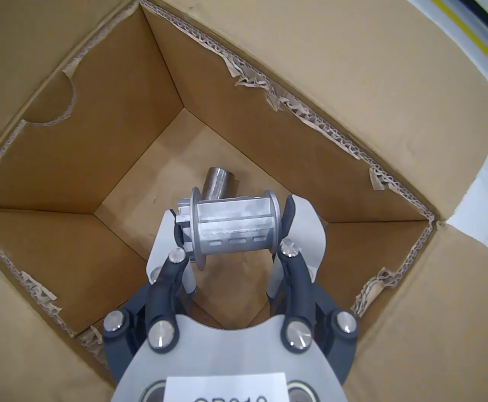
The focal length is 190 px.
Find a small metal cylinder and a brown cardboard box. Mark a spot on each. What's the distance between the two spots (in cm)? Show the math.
Small metal cylinder: at (217, 187), depth ≈ 24.6 cm
Brown cardboard box: at (141, 123), depth ≈ 23.3 cm
Gap in the image plane ≈ 12.8 cm
Depth gap = 24.6 − 23.3 = 1.3 cm
Straight-line distance = √(gap in the image plane² + depth gap²) = √(12.8² + 1.3²) = 12.9 cm
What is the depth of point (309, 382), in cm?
5.1
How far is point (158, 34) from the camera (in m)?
0.16
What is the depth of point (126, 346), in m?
0.06
